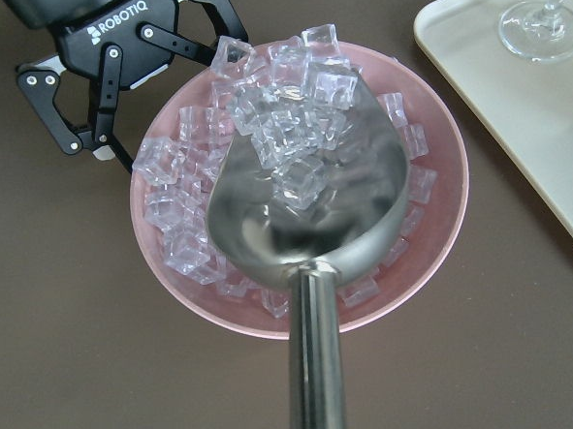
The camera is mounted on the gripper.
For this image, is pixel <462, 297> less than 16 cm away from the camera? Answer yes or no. no
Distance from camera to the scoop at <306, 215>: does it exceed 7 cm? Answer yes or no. yes
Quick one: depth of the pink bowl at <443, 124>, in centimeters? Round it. 27 cm
